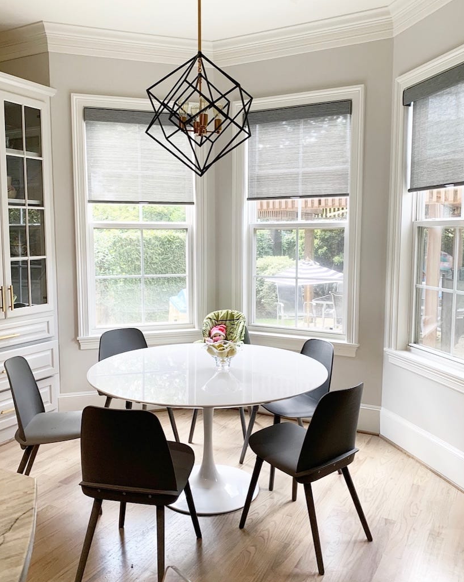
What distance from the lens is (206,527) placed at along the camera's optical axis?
2.44 meters

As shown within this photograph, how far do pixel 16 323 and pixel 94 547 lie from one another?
1.71m

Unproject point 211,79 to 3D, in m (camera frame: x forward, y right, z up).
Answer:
(3.96, -0.16, 1.66)

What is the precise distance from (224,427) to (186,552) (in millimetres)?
1487

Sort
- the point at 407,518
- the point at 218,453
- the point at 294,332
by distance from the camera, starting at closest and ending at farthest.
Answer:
the point at 407,518
the point at 218,453
the point at 294,332

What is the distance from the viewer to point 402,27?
319 cm

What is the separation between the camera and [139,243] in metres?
3.97

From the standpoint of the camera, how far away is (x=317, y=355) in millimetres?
2998

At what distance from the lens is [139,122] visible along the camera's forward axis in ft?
12.5

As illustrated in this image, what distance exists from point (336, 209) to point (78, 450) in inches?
95.0

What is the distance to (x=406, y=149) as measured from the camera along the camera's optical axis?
10.6ft

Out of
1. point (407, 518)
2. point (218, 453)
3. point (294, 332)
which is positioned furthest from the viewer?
point (294, 332)

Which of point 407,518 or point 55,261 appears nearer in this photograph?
point 407,518

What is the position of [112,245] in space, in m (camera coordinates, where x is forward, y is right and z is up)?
(3.92, -0.92, 0.35)

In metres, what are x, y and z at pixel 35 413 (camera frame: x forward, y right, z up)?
(2.69, -1.04, -0.65)

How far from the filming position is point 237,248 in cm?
398

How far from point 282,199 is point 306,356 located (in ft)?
4.38

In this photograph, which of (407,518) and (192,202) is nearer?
(407,518)

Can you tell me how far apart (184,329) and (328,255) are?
1301mm

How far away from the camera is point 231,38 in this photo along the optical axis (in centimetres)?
370

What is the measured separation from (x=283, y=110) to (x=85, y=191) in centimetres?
157

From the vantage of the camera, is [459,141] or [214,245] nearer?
[459,141]

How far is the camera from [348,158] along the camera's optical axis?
11.5 ft
